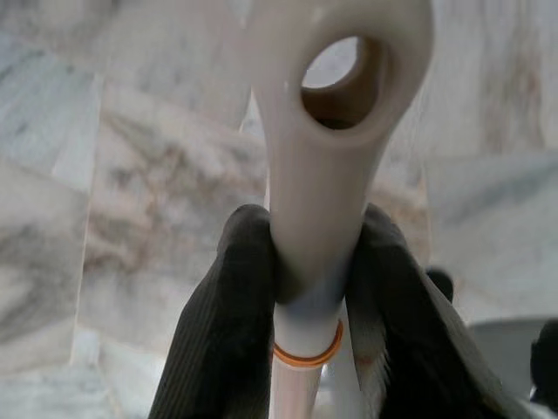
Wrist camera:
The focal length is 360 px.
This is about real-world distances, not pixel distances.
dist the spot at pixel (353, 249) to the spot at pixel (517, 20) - 0.856 m
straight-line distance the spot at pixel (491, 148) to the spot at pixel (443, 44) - 0.223 m
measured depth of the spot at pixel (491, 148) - 0.689 m
